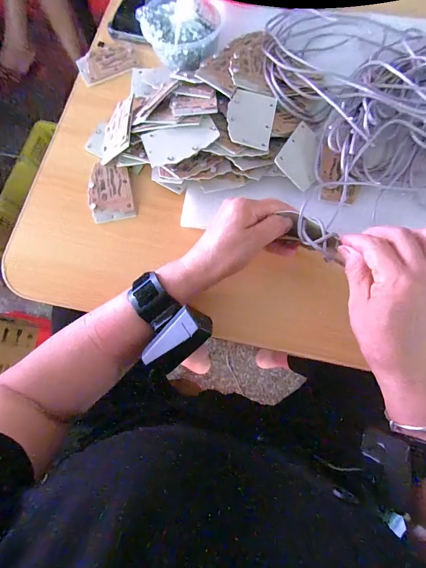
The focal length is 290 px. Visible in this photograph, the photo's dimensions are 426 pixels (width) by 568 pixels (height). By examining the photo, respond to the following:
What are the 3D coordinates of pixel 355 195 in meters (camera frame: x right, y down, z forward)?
(0.170, -0.106, 0.351)

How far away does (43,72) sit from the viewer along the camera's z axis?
3.874 ft

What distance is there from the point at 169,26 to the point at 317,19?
22.1cm

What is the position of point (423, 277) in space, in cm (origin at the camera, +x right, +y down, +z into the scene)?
(16.1, -0.5, 22.5)

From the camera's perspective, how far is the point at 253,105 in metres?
0.360

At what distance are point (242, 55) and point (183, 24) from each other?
0.276 feet

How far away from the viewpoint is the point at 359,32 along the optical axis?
42.4cm

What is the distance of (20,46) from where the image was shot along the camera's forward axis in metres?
1.102

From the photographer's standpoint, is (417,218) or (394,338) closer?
(394,338)

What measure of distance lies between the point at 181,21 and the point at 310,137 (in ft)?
0.734

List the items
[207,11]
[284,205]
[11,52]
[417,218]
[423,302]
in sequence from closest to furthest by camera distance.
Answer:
1. [423,302]
2. [284,205]
3. [417,218]
4. [207,11]
5. [11,52]

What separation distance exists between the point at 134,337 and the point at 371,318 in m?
0.214

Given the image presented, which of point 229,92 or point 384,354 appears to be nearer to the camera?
point 384,354

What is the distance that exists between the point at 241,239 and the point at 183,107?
7.72 inches

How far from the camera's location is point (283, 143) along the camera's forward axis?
0.352 meters

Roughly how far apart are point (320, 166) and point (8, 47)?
140.0 cm

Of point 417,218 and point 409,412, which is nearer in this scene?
point 409,412

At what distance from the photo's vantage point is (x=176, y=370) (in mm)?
1001

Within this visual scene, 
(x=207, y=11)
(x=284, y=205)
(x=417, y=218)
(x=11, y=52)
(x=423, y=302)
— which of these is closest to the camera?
(x=423, y=302)

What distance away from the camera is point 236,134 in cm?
33.9

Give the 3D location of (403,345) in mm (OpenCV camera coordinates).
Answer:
(148, 47, 229)

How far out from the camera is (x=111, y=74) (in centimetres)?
42.7

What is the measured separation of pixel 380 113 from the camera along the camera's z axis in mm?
374
